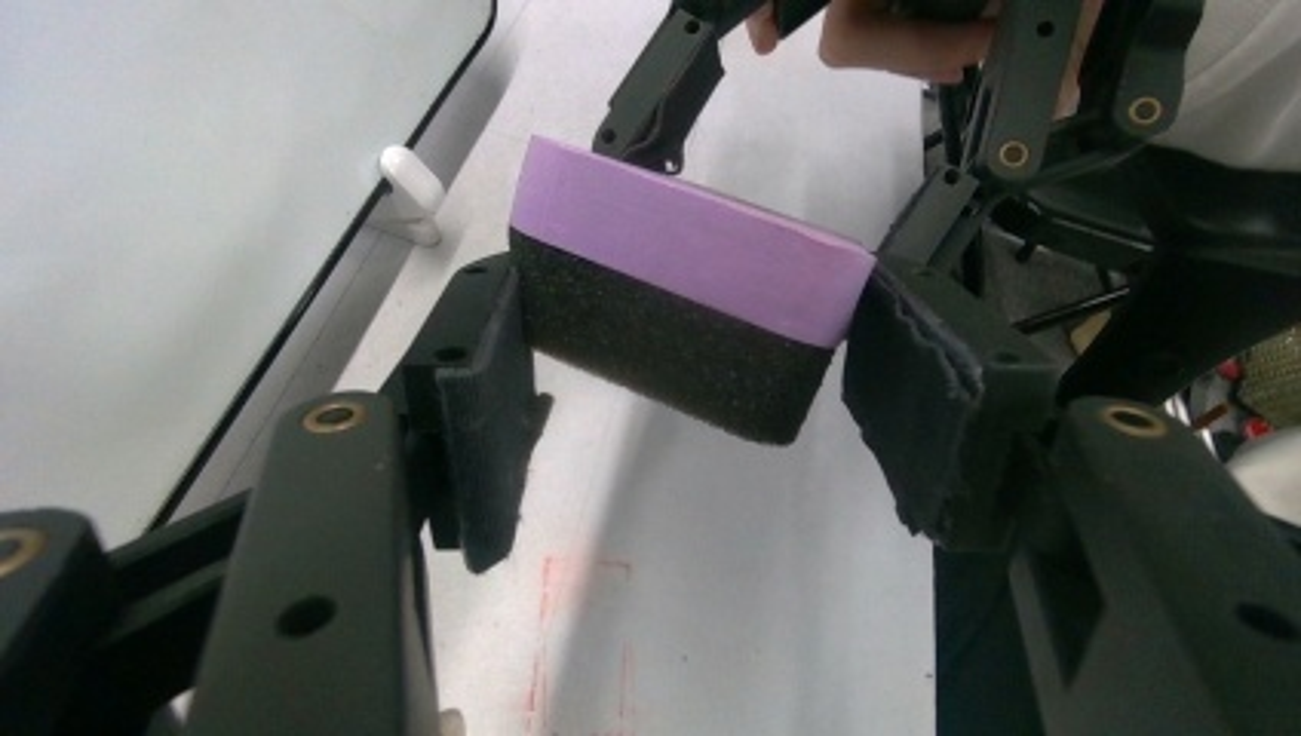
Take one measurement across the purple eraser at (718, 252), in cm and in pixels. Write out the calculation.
Actual size ≈ 5.3 cm
Edges: (520, 179), (854, 302)
Size in the image = sqrt((854 - 520)^2 + (302 - 179)^2) = 356 px
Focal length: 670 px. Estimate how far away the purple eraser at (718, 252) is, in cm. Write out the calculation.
Depth = focal length * actual size / size in the image = 670 * 5.3 / 356 = 10.0 cm
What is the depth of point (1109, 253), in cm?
87.4
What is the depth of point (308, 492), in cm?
6.6
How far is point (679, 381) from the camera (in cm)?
10.5
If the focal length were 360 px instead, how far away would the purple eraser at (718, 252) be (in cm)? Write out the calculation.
Depth = focal length * actual size / size in the image = 360 * 5.3 / 356 = 5.4 cm
